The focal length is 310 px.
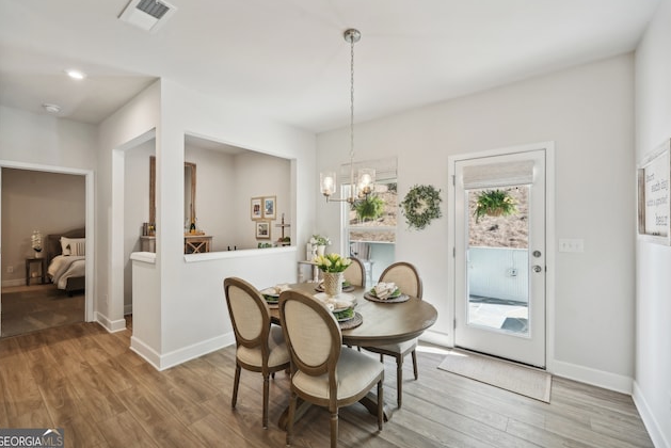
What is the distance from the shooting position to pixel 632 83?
243 centimetres

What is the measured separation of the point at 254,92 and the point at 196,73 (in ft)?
1.93

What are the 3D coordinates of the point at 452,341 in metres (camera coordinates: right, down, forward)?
(1.28, 1.28, 3.33)

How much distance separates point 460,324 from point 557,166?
1.80m

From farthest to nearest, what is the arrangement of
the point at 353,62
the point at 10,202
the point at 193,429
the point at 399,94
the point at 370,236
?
the point at 10,202, the point at 370,236, the point at 399,94, the point at 353,62, the point at 193,429

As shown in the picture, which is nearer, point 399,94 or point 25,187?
point 399,94

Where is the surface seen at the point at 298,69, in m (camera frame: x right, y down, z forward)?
(-0.33, -1.37, 2.73)

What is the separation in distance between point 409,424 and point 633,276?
212cm

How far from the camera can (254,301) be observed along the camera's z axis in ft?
6.47

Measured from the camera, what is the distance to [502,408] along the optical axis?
7.40ft

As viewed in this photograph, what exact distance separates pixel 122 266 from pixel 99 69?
90.7 inches

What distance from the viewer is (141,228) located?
4658mm

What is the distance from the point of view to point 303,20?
208 cm

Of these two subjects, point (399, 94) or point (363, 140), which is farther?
point (363, 140)

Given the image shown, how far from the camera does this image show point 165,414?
7.18ft

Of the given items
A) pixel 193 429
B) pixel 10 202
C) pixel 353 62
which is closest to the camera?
pixel 193 429

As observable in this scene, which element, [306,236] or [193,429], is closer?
[193,429]

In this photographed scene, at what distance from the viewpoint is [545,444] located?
1.89m

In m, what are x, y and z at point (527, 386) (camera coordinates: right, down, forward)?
(1.59, 1.34, 2.52)

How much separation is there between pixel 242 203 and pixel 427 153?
138 inches

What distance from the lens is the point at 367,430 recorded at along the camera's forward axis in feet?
6.58

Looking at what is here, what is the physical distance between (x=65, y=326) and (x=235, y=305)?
3.45 meters

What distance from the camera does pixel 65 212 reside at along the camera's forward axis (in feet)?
22.3
